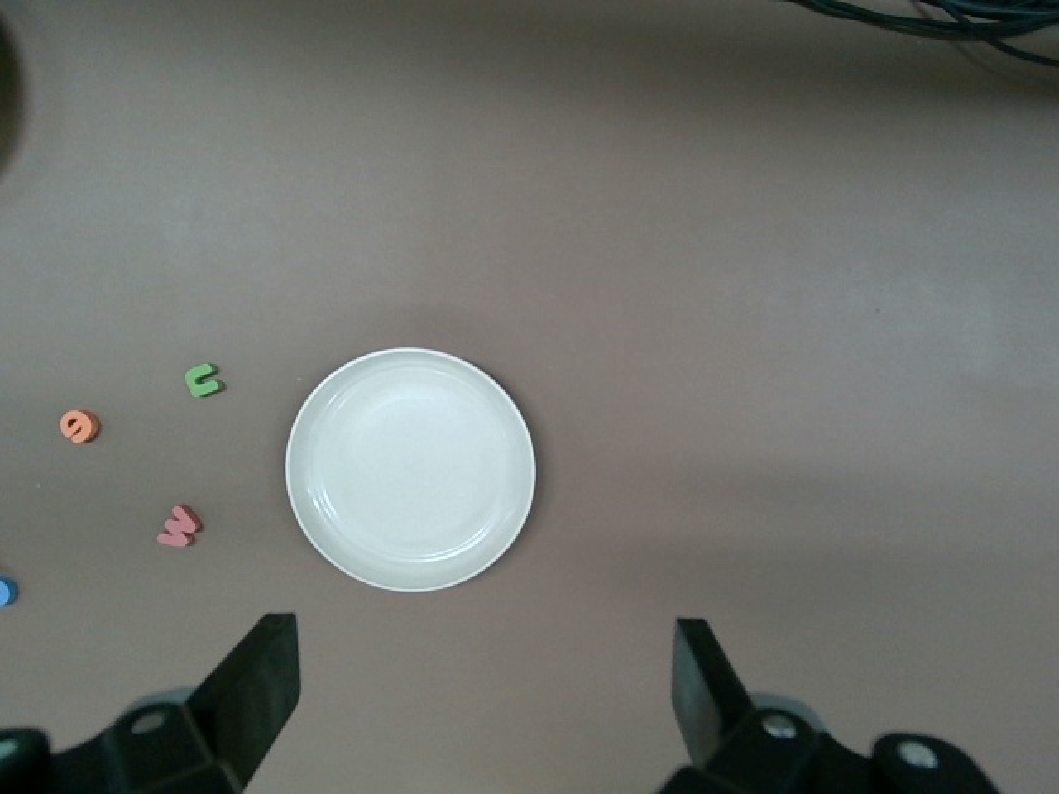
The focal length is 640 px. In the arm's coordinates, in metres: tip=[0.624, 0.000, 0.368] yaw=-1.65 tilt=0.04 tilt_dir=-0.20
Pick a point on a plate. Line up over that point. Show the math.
Plate: at (409, 447)
Spot straight below the gripper: (514, 439)
Gap right in the image ≈ -0.087 m
Gap up in the image ≈ -0.007 m
Image right, in the arm's axes = (cos(yaw), sin(yaw)) = (cos(-1.65), sin(-1.65)) = (-0.079, -0.997)
Image up, in the arm's axes = (-sin(yaw), cos(yaw)) = (0.997, -0.079)
Move = gap right × image right + gap up × image up = -0.087 × (-0.079, -0.997) + (-0.007) × (0.997, -0.079) = (0.000, 0.087) m
Target = tip + move = (0.624, 0.000) + (0.000, 0.087) = (0.624, 0.087) m
Length of the move = √(0.000² + 0.087²) = 0.087 m
Lined up before moving (within 0.02 m)? 0.087 ≥ 0.02, so no
